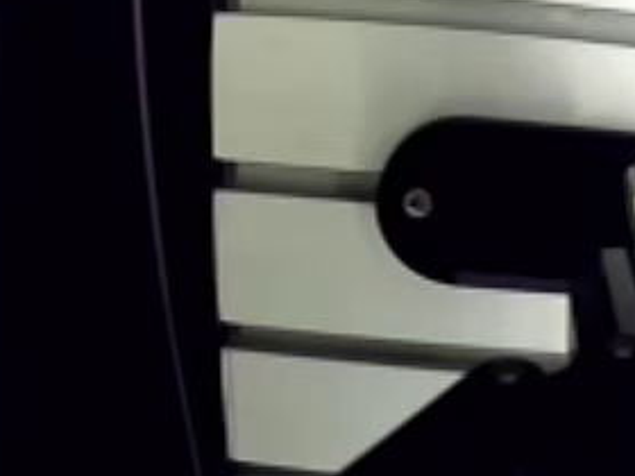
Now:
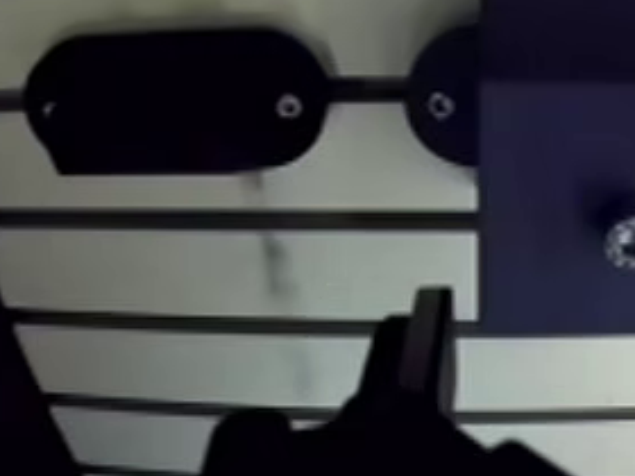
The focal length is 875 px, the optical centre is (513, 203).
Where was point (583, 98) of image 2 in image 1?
out of view
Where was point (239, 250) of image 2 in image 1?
hidden
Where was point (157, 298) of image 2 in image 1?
hidden
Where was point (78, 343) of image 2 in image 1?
out of view
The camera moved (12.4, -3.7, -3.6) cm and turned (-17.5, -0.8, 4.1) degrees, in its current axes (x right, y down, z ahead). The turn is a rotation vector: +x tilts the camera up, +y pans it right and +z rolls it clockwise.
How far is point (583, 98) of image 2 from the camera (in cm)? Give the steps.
Match in image 1: out of view, so can't triangulate
Depth by eye ≈ 19.5 cm
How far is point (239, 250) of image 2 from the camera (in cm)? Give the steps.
Match in image 1: hidden, so can't triangulate
Depth by eye ≈ 30.2 cm
